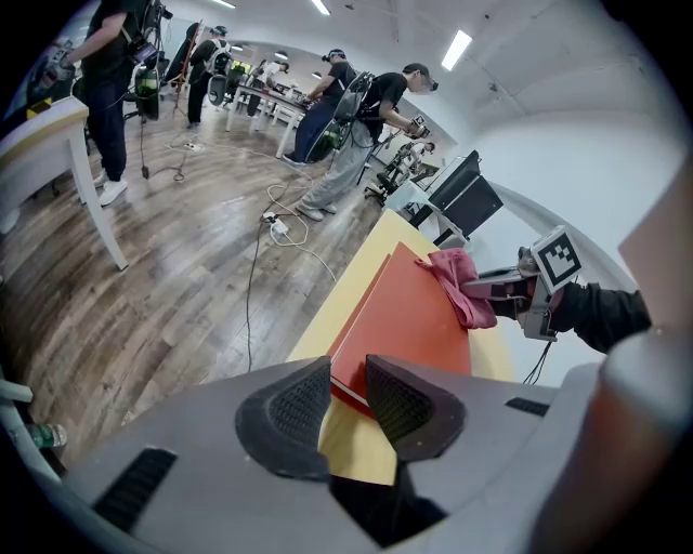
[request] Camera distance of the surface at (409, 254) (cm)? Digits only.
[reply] 27.8
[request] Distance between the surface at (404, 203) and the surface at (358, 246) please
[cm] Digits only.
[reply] 60.4
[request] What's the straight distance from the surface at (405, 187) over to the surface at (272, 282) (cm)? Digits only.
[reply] 150.0
